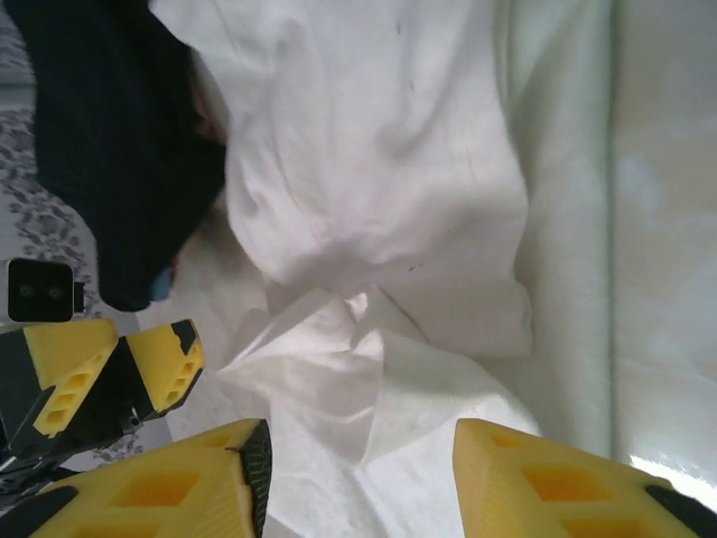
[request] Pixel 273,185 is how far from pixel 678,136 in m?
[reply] 0.181 meters
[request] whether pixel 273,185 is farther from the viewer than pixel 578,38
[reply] yep
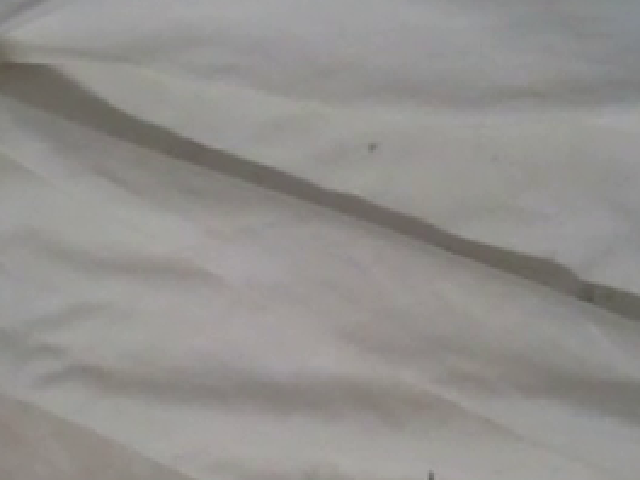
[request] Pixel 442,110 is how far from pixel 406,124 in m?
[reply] 0.011 meters
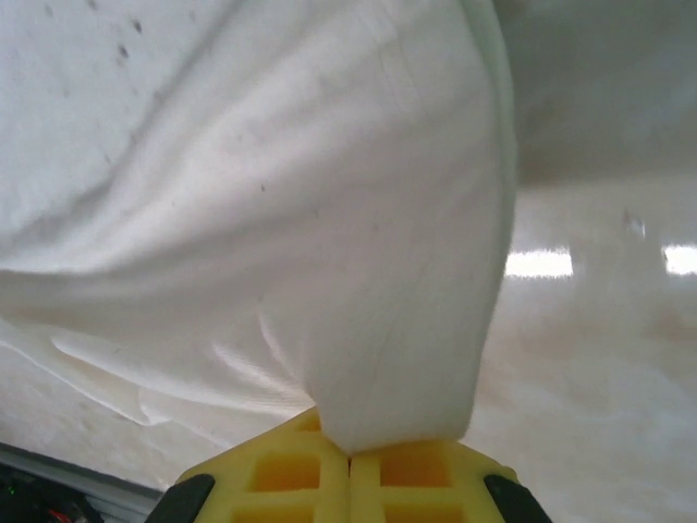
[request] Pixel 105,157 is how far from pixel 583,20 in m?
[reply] 0.161 meters
